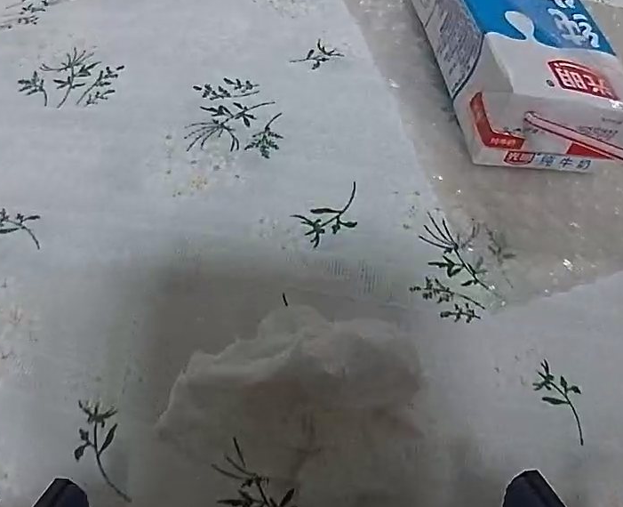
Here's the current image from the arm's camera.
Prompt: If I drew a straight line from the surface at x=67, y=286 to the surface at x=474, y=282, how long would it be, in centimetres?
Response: 13.4 centimetres

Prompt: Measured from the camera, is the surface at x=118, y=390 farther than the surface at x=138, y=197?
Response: no

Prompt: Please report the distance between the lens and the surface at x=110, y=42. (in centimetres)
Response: 22.3 centimetres

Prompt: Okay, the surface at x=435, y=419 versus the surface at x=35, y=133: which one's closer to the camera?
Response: the surface at x=435, y=419

